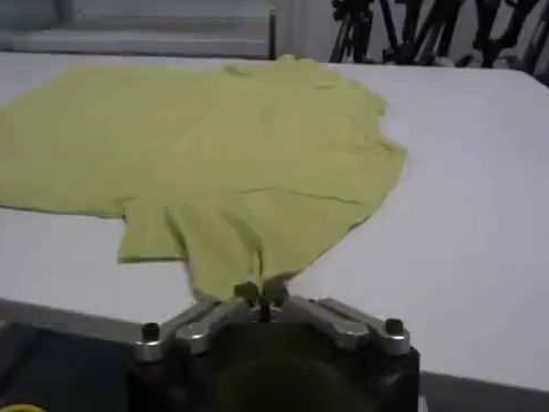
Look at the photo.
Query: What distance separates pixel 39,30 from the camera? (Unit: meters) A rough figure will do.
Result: 1.32 metres
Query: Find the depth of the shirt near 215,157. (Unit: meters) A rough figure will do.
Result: 0.38 metres
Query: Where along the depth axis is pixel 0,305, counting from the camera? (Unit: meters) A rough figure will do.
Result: 0.23 metres
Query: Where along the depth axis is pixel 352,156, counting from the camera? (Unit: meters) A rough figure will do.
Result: 0.38 metres
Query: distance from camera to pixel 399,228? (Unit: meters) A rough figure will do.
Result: 0.29 metres
